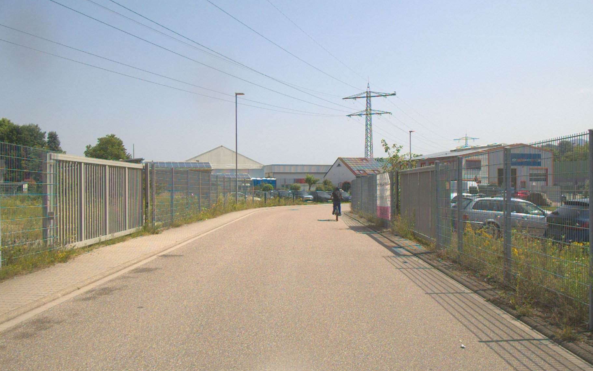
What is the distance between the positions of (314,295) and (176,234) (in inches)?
377

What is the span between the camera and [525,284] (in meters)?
7.40

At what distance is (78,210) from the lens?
1198 cm

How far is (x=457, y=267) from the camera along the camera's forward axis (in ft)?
32.3

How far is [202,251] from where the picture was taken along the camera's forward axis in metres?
12.4

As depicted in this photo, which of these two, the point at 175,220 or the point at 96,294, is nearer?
the point at 96,294

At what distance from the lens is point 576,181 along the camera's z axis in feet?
20.0

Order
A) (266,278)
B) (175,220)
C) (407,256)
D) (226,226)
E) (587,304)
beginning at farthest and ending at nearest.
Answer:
(226,226) > (175,220) > (407,256) > (266,278) > (587,304)

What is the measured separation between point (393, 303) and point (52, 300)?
450 cm

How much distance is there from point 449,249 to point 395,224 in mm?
6956

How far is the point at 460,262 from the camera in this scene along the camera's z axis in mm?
10652

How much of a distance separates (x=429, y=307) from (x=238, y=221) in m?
17.7

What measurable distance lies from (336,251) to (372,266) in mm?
2317

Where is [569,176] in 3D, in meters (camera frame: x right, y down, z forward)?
(3.27, -0.11, 6.29)

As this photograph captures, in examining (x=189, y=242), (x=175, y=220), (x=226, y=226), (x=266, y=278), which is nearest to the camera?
(x=266, y=278)

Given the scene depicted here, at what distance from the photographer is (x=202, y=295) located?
7.52m

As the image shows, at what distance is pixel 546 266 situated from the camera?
6986 millimetres

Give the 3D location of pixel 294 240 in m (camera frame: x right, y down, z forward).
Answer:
(-0.05, 1.52, 15.36)

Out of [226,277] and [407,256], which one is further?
[407,256]

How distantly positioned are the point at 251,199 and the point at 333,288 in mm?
32654

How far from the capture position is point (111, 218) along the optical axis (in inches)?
551

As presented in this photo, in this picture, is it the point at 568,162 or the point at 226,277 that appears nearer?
the point at 568,162

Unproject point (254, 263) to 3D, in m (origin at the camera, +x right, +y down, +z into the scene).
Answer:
(-0.84, 1.49, 10.63)
